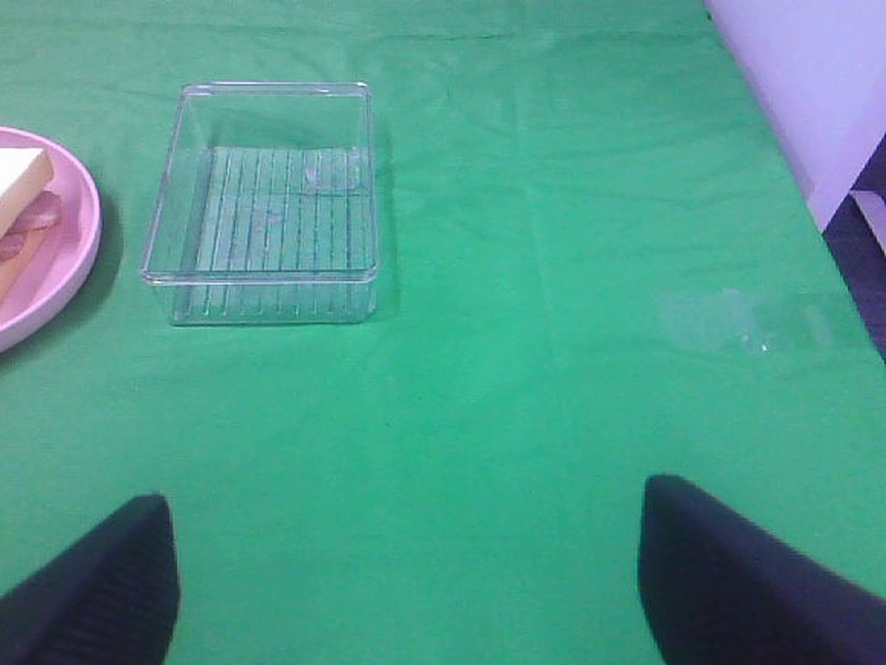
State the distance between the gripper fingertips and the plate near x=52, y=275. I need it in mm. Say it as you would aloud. Four hundred twelve millimetres.
